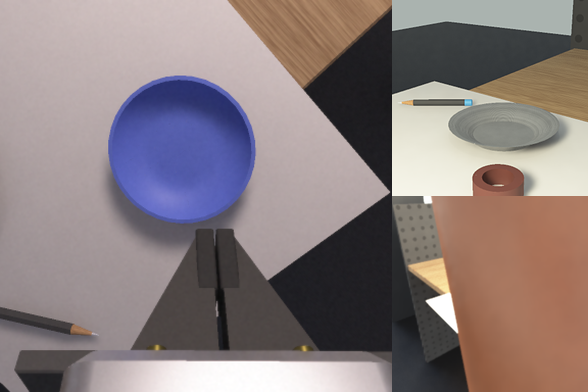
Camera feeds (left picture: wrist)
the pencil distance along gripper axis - 9.5 cm
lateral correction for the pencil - left
